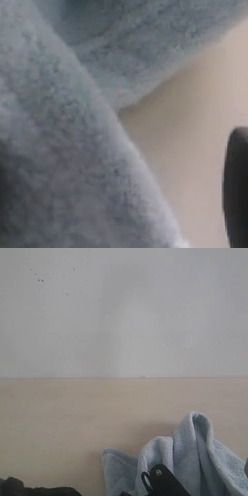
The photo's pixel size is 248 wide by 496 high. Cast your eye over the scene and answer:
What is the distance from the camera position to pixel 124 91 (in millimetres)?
149

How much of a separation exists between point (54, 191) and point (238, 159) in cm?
4.0

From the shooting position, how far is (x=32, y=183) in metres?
0.120

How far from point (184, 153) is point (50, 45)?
0.068 meters

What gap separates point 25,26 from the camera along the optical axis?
111mm

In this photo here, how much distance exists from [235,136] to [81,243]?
41 millimetres

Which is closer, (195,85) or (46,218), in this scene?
(46,218)

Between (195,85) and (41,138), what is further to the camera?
(195,85)

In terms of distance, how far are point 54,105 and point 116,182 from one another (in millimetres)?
22

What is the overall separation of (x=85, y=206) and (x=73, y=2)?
55 mm

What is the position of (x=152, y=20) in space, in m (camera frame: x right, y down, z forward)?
(0.008, -0.027, 0.141)

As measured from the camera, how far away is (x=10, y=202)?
12.1cm

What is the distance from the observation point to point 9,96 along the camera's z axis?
0.112 metres

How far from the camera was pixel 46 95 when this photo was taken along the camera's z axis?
11.3cm

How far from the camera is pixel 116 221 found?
12.4 centimetres

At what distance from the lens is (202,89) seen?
0.171 meters

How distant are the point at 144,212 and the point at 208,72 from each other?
0.210 feet

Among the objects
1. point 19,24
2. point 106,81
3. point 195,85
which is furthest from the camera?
point 195,85

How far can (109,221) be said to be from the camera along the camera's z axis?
0.124 m

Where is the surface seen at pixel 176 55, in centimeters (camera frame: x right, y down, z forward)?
(1.4, -1.8, 14.6)

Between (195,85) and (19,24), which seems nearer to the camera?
(19,24)

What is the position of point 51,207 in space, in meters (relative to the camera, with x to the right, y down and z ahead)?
(-0.016, 0.018, 0.122)

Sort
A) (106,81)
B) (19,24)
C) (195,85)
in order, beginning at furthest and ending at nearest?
(195,85)
(106,81)
(19,24)
